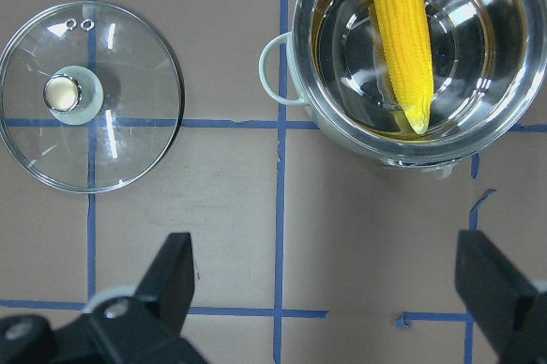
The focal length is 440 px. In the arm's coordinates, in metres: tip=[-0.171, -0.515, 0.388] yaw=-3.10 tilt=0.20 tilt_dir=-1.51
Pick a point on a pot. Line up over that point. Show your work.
Pot: at (487, 3)
Spot straight below the gripper: (310, 167)
Offset right in the image ≈ 0.181 m
Offset up in the image ≈ 0.173 m
Image right, in the arm's axes = (cos(yaw), sin(yaw)) = (cos(-3.10), sin(-3.10)) = (-0.999, -0.042)
Image up, in the arm's axes = (-sin(yaw), cos(yaw)) = (0.042, -0.999)
Move = offset right × image right + offset up × image up = 0.181 × (-0.999, -0.042) + 0.173 × (0.042, -0.999) = (-0.174, -0.180) m
New position = tip + move = (-0.171, -0.515) + (-0.174, -0.180) = (-0.345, -0.695) m
Length of the move = √((-0.174)² + (-0.180)²) = 0.250 m
Lined up to begin with (within 0.02 m)? 0.250 ≥ 0.02, so no
